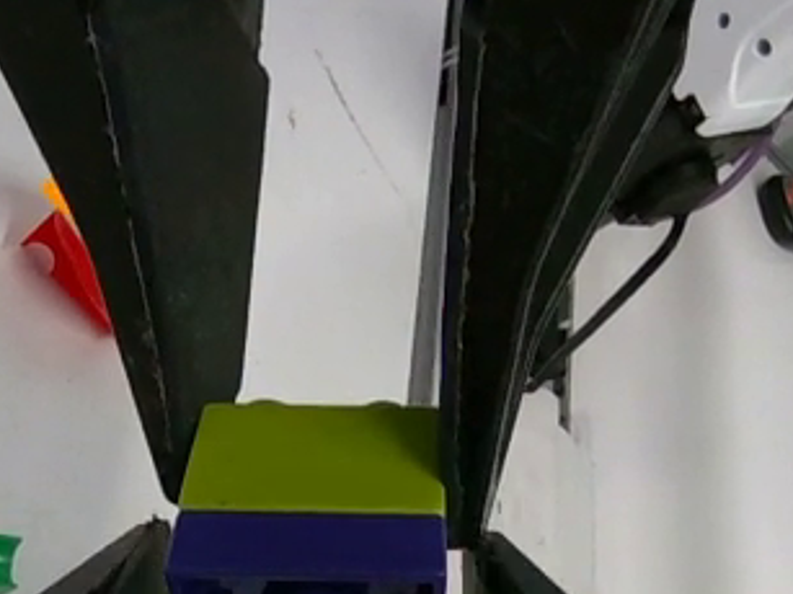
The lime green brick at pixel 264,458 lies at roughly 12.4 cm from the camera.
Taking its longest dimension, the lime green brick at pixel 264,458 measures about 3.0 cm.
